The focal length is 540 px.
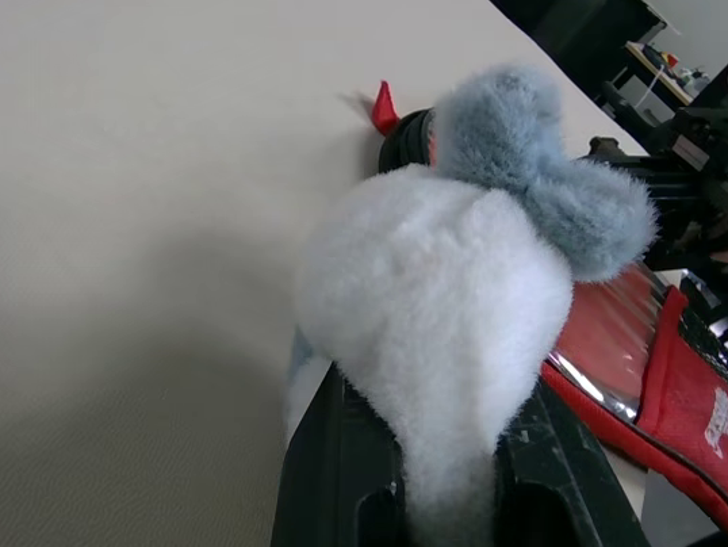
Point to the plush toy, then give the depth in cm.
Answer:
[439, 306], 6.6 cm

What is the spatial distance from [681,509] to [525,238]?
0.604ft

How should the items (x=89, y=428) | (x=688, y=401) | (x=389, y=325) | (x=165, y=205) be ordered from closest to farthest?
(x=389, y=325), (x=89, y=428), (x=165, y=205), (x=688, y=401)

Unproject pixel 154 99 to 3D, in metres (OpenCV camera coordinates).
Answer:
(-0.068, -0.057, 0.175)

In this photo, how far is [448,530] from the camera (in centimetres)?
6.0

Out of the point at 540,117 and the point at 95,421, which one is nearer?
the point at 540,117

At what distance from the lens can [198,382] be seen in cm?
12.5

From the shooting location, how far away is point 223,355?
0.13 m

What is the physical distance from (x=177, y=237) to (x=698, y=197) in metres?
0.19

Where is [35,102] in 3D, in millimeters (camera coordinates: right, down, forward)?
(-90, -47, 146)

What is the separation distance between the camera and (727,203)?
0.19 m

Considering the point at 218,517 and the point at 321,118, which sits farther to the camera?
the point at 321,118

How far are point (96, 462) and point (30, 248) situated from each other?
51 mm

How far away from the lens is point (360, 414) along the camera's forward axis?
6.7cm

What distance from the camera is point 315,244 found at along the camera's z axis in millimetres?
82

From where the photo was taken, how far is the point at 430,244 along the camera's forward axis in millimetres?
70

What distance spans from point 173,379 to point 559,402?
0.09 metres

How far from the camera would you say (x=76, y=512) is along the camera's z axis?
0.10 metres
